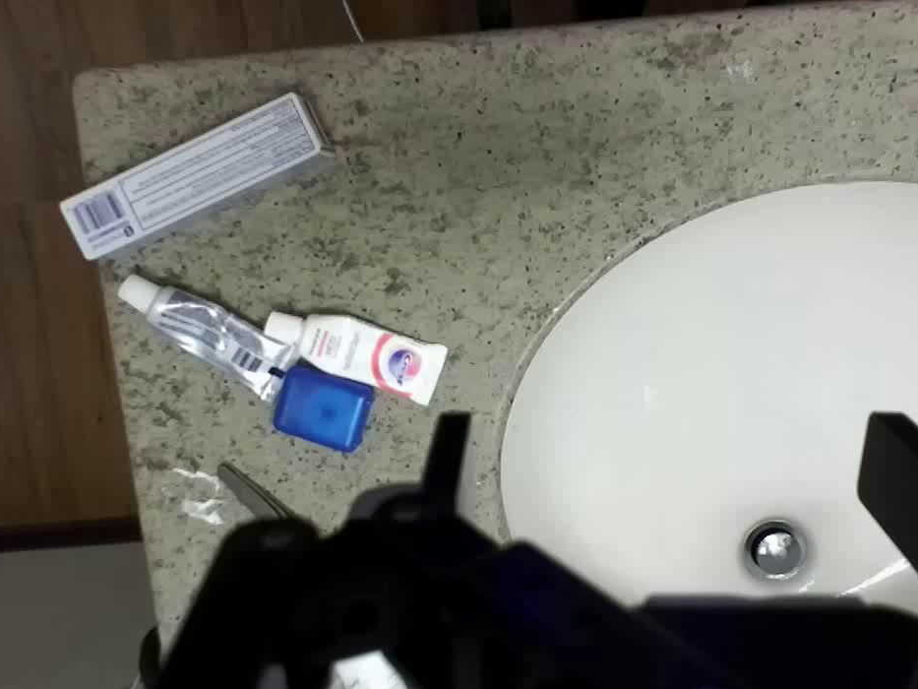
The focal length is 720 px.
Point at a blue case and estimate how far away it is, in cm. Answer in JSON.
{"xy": [325, 408], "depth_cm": 41.5}
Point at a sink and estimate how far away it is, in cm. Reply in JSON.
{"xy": [729, 374], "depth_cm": 43.8}
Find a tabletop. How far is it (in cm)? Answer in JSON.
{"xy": [483, 187], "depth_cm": 40.9}
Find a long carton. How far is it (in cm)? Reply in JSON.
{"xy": [196, 176], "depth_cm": 38.9}
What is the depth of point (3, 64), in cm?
111.8
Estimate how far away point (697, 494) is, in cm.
44.9
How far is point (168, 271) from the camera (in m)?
0.418
